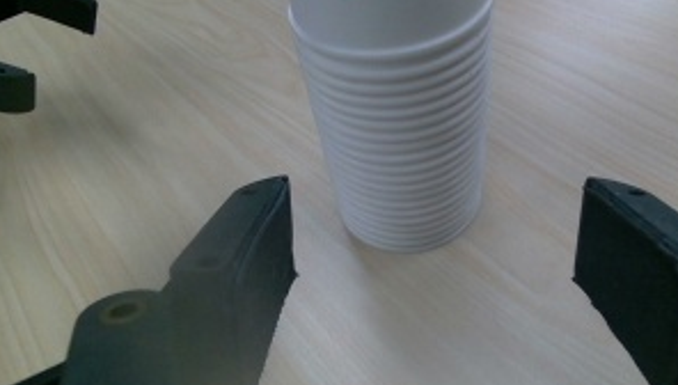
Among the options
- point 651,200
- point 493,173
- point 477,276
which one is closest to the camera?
point 651,200

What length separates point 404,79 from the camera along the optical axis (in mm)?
158

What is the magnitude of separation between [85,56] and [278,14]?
150 mm

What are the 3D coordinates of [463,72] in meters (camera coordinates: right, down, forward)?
(0.042, -0.040, 0.163)

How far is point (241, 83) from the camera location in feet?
1.11

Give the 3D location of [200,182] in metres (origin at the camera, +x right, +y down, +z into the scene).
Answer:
(-0.075, -0.006, 0.283)

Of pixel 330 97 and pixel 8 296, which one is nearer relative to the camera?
pixel 330 97

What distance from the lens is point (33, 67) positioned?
401mm

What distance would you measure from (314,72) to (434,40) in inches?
1.73

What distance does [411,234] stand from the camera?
218mm

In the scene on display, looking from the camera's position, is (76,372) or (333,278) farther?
(333,278)

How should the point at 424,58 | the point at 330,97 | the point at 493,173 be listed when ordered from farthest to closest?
1. the point at 493,173
2. the point at 330,97
3. the point at 424,58

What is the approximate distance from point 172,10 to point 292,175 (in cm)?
24.0

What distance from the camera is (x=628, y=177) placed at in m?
0.23

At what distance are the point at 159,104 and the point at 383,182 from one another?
0.20m

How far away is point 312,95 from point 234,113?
0.468ft

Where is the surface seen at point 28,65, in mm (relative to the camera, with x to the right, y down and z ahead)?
(-237, -98, 404)

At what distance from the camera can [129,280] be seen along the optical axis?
24.8cm

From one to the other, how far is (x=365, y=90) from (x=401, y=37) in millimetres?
22

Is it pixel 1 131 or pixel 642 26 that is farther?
pixel 1 131

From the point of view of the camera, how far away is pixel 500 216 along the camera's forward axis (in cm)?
23.2

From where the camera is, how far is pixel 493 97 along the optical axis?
28.8cm

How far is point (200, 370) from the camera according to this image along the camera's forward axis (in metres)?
0.07
